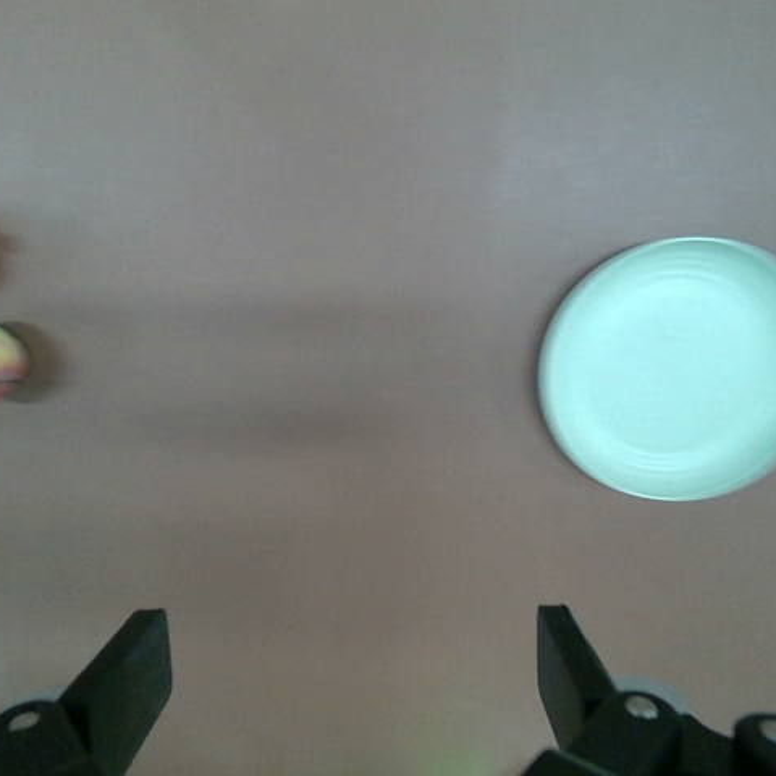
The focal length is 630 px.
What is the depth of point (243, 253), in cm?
55.5
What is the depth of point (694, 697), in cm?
60.9
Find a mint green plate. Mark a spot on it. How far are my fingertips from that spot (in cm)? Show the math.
Where the fingertips would meet: at (354, 618), depth ~ 16.4 cm
Mint green plate: at (687, 359), depth ~ 52.8 cm
Ahead = object depth - fingertip depth = 52.8 - 16.4 = 36.4 cm
Right of the fingertips ~ 25.9 cm
Down from the fingertips ~ -8.6 cm
Distance = sqrt(ahead**2 + right**2 + down**2) = sqrt(36.4**2 + 25.9**2 + (-8.6)**2) = 45.5 cm
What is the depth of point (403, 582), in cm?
61.5
